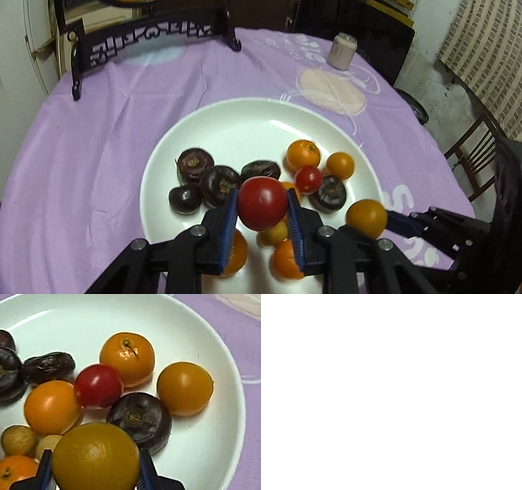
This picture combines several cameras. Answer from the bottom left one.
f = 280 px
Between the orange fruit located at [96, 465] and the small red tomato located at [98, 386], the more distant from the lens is the small red tomato.
